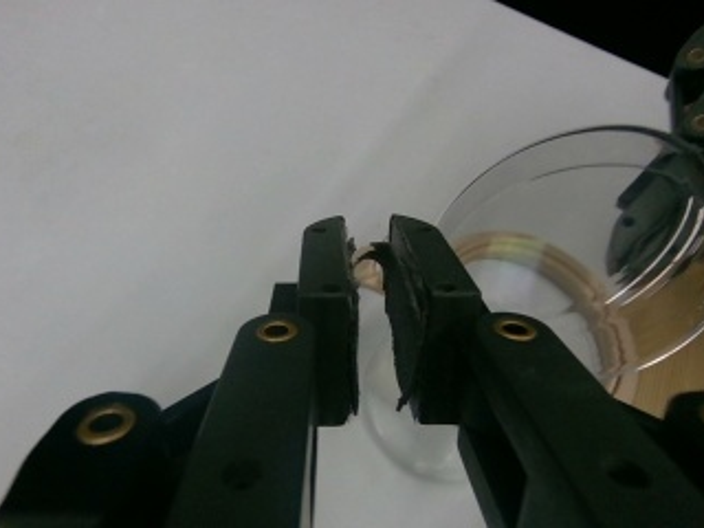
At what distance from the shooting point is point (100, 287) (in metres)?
0.238

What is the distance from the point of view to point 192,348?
0.232 meters

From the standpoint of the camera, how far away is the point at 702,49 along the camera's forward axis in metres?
0.151

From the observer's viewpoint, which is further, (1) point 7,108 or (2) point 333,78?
(2) point 333,78

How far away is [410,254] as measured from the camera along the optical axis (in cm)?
9.7

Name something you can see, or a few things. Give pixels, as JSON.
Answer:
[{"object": "lid", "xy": [581, 232]}]

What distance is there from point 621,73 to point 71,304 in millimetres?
492

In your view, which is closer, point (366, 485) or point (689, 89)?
point (689, 89)

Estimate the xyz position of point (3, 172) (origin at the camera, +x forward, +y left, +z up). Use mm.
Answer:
(262, 199, 52)

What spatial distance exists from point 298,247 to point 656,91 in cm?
38.6

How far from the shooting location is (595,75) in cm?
44.4

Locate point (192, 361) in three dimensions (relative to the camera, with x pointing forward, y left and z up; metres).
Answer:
(0.228, 0.078, -0.047)

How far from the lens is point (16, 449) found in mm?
193

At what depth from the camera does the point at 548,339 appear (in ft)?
0.246

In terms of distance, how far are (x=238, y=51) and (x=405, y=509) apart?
32.8 centimetres

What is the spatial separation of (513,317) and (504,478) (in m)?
0.025

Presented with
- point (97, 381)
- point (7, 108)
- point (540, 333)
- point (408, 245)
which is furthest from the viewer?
point (7, 108)

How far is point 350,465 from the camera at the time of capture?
219 mm
